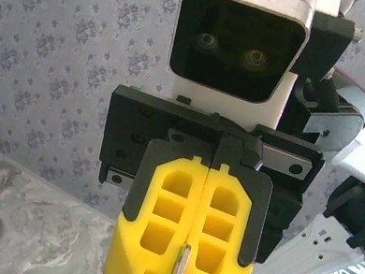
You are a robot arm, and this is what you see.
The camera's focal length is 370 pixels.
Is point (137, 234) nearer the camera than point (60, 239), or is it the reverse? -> Looks like point (137, 234).
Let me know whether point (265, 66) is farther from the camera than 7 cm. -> yes
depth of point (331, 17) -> I'd estimate 13.3 cm.
